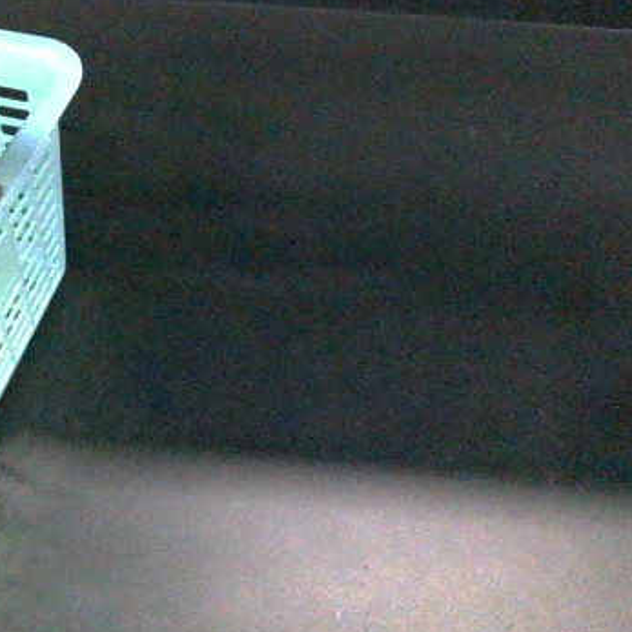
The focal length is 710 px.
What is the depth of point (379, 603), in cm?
42.8
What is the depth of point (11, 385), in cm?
48.7
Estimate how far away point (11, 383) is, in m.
0.487
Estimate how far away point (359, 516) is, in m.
0.461
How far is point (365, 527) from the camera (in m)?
0.460
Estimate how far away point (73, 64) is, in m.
0.428
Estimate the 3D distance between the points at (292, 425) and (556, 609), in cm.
19.3
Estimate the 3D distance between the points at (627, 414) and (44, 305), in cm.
43.9
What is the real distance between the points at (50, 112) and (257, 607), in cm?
31.8
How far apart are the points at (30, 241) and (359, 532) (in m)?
0.284
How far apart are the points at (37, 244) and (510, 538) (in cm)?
36.7
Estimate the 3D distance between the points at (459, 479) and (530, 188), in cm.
29.6
